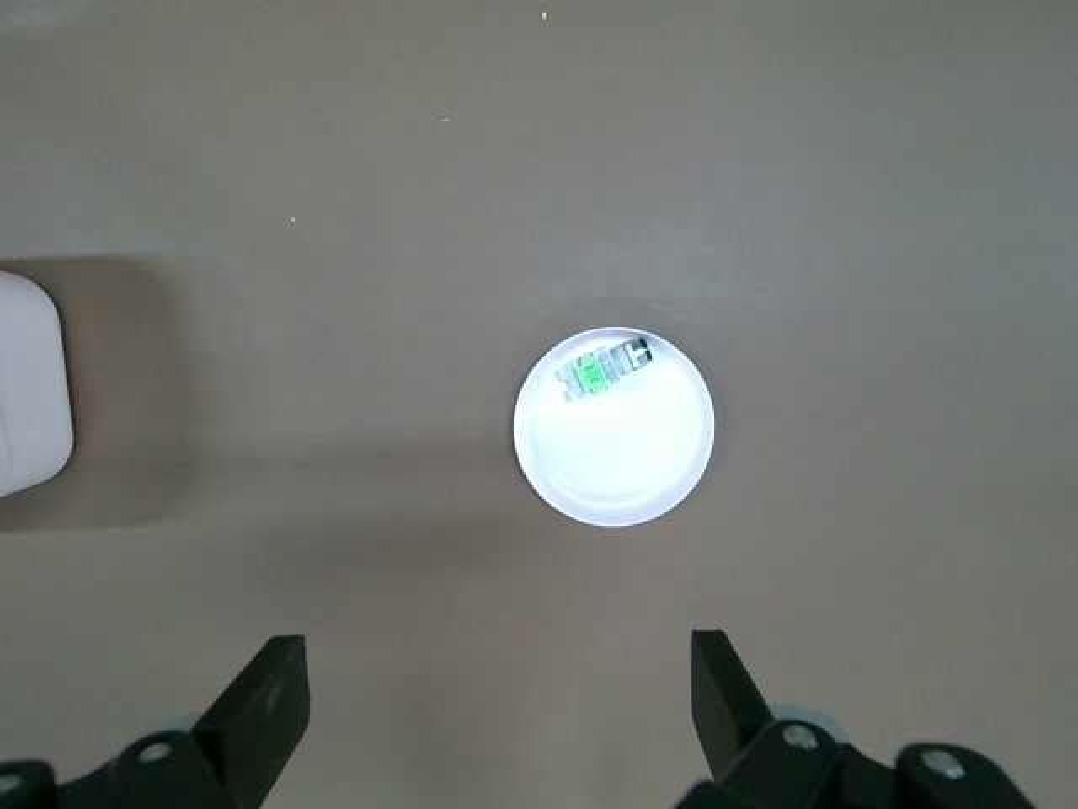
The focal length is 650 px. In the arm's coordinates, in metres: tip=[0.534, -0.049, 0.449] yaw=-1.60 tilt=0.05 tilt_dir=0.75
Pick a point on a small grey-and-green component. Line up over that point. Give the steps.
Small grey-and-green component: at (593, 371)
Spot straight below the gripper: (543, 432)
Offset right in the image ~ 0.045 m
Offset up in the image ~ 0.057 m
Image right, in the arm's axes = (cos(yaw), sin(yaw)) = (cos(-1.60), sin(-1.60)) = (-0.029, -1.000)
Image up, in the arm's axes = (-sin(yaw), cos(yaw)) = (1.000, -0.029)
Move = offset right * image right + offset up * image up = 0.045 * (-0.029, -1.000) + 0.057 * (1.000, -0.029) = (0.056, -0.047) m
Goal = tip + move = (0.534, -0.049) + (0.056, -0.047) = (0.590, -0.096) m
Distance to move = sqrt(0.056**2 + (-0.047)**2) = 0.073 m
Lined up before the move (within 0.02 m)? 0.073 >= 0.02, so no
